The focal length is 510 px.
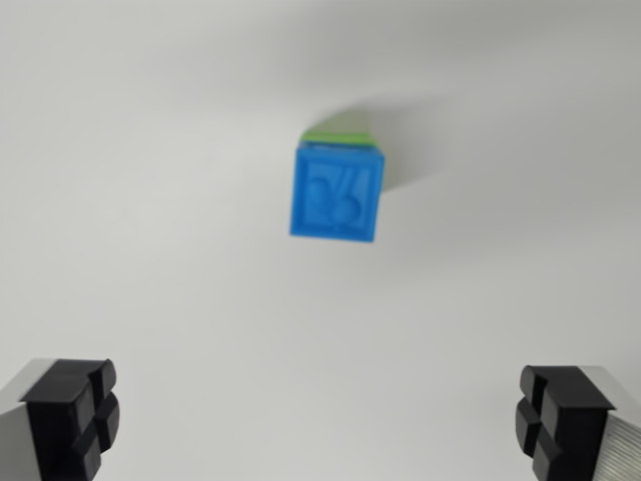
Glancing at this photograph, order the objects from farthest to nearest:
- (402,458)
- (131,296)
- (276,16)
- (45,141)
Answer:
(402,458) → (131,296) → (45,141) → (276,16)

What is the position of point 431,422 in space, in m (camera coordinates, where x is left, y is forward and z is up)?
(-0.097, 0.481, -0.170)

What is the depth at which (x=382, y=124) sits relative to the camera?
0.40 m

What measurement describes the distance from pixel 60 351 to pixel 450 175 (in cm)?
37.9

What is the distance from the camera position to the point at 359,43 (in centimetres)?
38.4

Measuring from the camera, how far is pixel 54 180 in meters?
0.42

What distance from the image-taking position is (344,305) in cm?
44.7

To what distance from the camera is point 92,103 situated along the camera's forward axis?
400 mm

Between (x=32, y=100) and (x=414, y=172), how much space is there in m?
0.31

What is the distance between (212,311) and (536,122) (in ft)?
1.02

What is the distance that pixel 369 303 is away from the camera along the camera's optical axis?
446 millimetres

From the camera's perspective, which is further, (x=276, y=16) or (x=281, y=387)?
(x=281, y=387)

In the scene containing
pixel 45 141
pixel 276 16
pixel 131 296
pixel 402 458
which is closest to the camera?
pixel 276 16

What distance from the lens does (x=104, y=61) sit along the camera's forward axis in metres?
0.39

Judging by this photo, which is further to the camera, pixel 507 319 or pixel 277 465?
pixel 277 465

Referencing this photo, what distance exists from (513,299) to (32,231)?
0.41 meters

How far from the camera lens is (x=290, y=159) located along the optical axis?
410 mm

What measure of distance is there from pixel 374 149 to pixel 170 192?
18.3cm

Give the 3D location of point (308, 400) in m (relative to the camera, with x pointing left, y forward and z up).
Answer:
(0.018, 0.476, -0.148)

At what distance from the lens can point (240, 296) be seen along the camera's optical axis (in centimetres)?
44.5

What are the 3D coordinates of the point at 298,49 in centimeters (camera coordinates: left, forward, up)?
(2.2, 38.6, 14.6)

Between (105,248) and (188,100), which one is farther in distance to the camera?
(105,248)

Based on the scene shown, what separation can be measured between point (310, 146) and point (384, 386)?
0.827 feet
